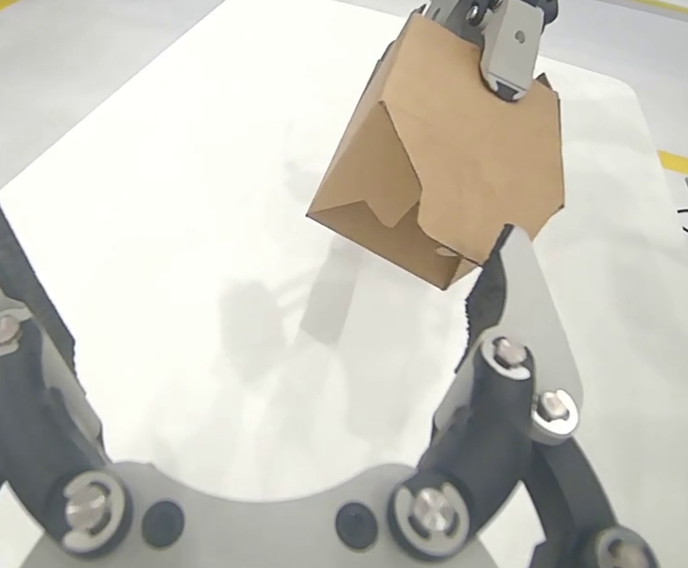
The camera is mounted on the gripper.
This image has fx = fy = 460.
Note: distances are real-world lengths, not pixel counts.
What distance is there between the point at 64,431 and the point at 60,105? 162.4 centimeters
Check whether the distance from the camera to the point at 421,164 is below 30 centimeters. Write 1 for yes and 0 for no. 1
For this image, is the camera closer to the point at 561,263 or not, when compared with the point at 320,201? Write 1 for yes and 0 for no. 0
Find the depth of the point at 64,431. 6.4 centimeters
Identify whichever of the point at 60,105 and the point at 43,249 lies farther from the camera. The point at 60,105
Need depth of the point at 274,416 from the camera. 29.2 centimeters
